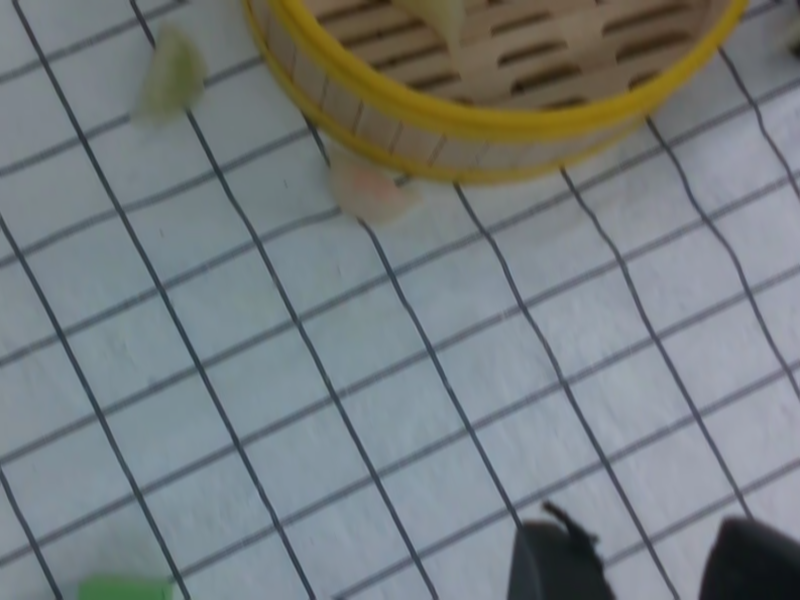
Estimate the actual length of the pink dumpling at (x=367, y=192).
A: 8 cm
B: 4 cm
B: 4 cm
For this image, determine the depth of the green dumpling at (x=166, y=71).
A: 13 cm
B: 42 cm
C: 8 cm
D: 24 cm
B: 42 cm
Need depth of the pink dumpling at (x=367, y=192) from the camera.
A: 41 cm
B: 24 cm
A: 41 cm
